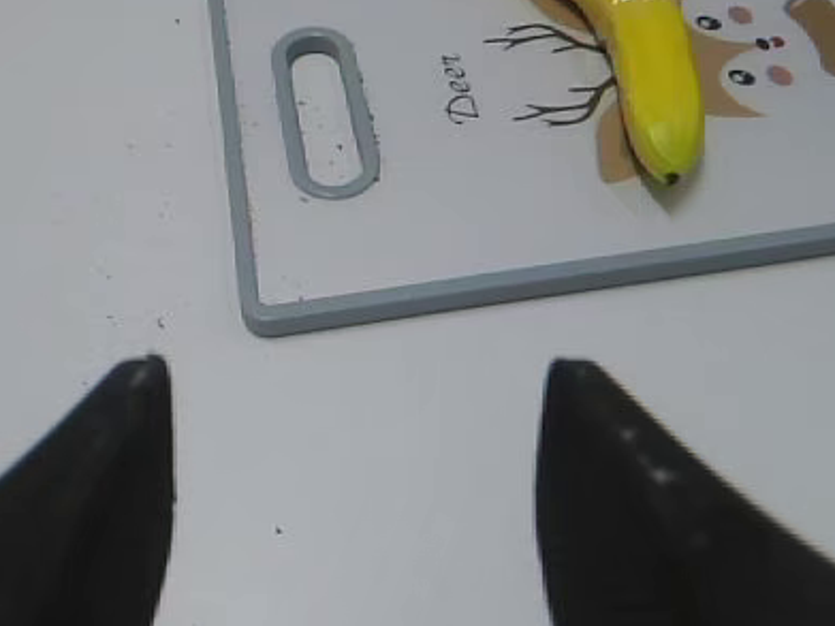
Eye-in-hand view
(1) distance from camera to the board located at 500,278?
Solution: Approximately 41.8 centimeters
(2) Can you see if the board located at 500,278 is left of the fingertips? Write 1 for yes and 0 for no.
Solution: 0
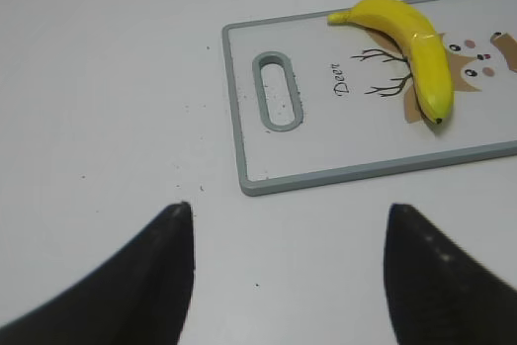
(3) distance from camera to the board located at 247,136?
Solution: Approximately 44.9 centimeters
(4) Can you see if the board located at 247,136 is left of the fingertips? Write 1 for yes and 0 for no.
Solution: 1
